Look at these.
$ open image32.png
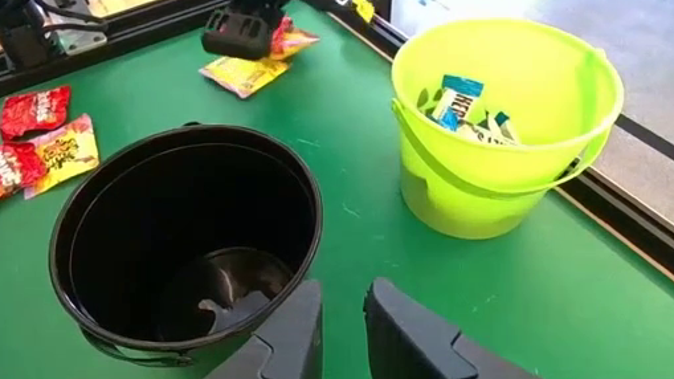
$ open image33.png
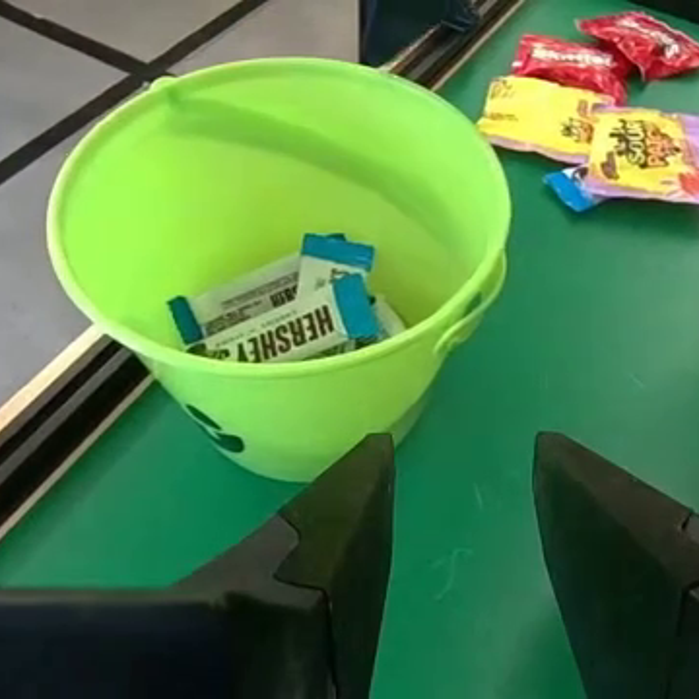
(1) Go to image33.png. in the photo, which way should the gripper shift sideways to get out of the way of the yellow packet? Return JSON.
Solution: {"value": "left"}
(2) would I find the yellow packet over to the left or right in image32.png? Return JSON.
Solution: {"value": "left"}
